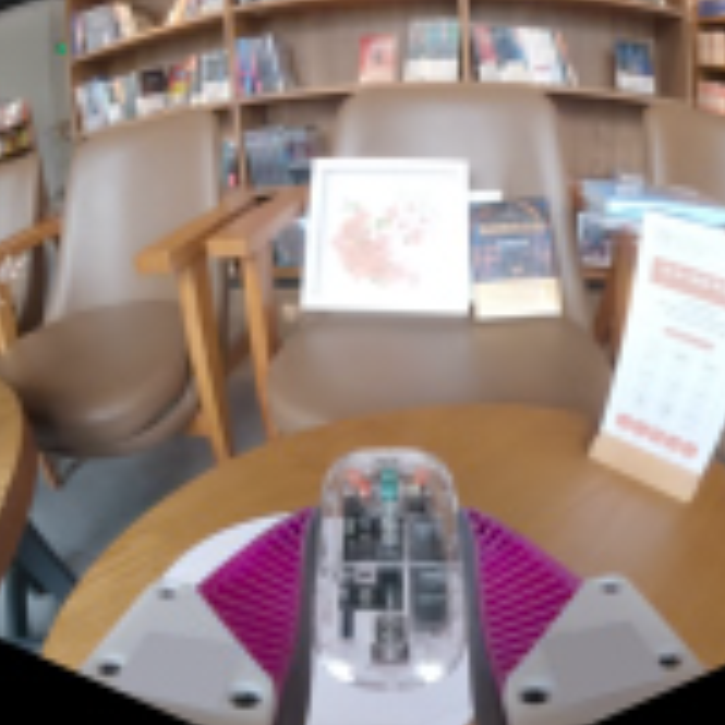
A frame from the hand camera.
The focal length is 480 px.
[request] Estimate depth: point (476,73).
(A) 59 inches
(B) 125 inches
[reply] A
[request] Range to point (177,580)?
(A) 7 inches
(B) 12 inches
[reply] B
[request] Point (166,57) nearer to the lens than point (106,313)?
(A) Yes
(B) No
[reply] B
[request] Which lies at a shorter distance from the camera: point (466,62) or point (46,340)?
(A) point (466,62)
(B) point (46,340)
[reply] B
[request] distance camera point (62,335)
(A) 20 inches
(B) 61 inches
(C) 35 inches
(D) 107 inches
[reply] C
[request] What is the distance between point (166,57) and point (46,340), measured point to point?
(A) 63 inches
(B) 29 inches
[reply] A
[request] So how far is point (177,580) from point (466,62)?
(A) 34 inches
(B) 69 inches
[reply] B
